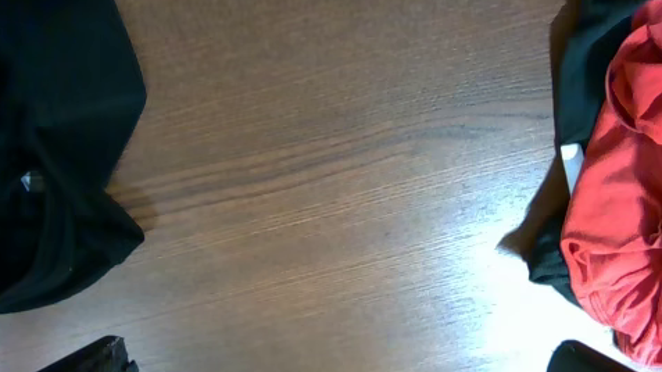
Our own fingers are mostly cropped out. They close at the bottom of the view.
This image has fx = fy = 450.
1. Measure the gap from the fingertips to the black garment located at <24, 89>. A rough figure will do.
approx. 11 inches
